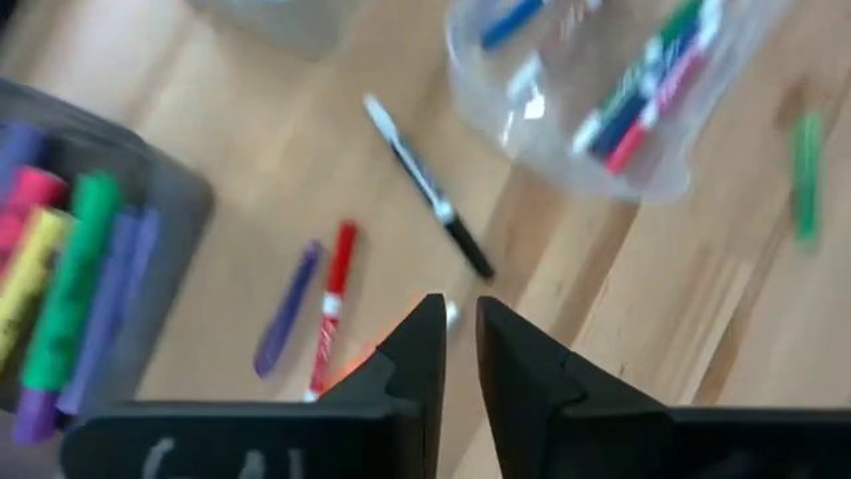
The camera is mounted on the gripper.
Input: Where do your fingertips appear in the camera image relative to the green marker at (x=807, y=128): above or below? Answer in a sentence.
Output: The fingertips appear below the green marker at (x=807, y=128) in the camera image.
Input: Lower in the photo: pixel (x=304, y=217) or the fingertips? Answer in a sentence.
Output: The fingertips are lower in the photo.
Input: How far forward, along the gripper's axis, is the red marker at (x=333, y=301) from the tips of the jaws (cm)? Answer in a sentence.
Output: Projected onto the approach axis, the distance from the fingertips to the red marker at (x=333, y=301) comes to 13.7 cm.
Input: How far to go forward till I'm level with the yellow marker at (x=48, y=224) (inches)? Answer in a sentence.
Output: Only counting the approach direction, the yellow marker at (x=48, y=224) is forward of the fingertip plane by 5.0 in.
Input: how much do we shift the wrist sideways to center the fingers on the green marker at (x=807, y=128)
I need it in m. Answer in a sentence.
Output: Lining my fingers up with the green marker at (x=807, y=128) takes a sideways move of 0.243 m to the right.
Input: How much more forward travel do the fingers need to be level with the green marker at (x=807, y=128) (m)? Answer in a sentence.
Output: Ignoring sideways offset, the green marker at (x=807, y=128) is ahead of the fingertips along the tool axis by 0.200 m.
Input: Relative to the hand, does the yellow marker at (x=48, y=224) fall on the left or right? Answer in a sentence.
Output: In the photo, the yellow marker at (x=48, y=224) is found to the left of the gripper.
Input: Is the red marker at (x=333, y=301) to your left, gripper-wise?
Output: Yep.
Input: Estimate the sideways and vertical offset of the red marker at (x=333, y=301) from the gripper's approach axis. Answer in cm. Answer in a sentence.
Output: It's 6.9 cm to the left and 6.6 cm down in the gripper's frame.
